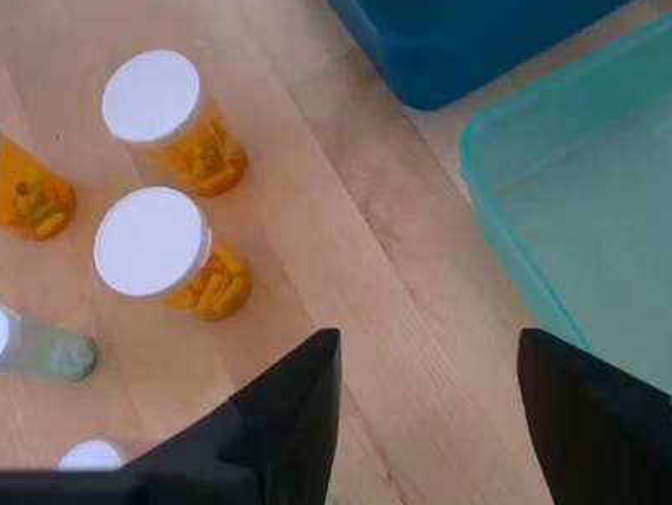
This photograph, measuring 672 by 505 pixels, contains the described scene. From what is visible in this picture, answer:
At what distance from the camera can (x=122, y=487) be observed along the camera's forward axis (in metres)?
0.035

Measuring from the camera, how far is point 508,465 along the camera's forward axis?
0.218 meters

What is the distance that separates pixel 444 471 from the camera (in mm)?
222

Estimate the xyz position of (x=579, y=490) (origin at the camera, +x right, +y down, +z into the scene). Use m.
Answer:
(0.036, 0.035, 0.077)

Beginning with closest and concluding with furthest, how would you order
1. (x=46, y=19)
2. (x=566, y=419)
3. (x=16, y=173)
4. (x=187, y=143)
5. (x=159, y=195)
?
(x=566, y=419)
(x=159, y=195)
(x=187, y=143)
(x=16, y=173)
(x=46, y=19)

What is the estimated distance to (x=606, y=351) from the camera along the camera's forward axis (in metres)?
0.224

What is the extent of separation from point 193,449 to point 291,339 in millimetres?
193

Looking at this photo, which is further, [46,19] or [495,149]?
[46,19]

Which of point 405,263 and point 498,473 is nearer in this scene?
point 498,473

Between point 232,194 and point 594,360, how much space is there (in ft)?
0.738

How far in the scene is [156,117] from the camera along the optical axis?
227mm

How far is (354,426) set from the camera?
236 millimetres

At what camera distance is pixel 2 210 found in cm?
26.9

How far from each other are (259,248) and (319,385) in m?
0.193

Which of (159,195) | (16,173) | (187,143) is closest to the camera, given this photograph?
(159,195)

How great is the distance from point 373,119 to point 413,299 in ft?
0.317

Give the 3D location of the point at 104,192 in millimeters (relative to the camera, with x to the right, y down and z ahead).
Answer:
(-123, -32, 300)

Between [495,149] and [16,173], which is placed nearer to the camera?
[495,149]

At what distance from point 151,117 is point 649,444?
215 millimetres

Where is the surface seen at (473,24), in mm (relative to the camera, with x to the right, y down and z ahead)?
(57, -93, 222)

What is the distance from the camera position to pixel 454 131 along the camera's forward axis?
10.64 inches

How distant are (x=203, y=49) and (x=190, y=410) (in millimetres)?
198

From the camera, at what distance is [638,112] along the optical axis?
0.254 meters
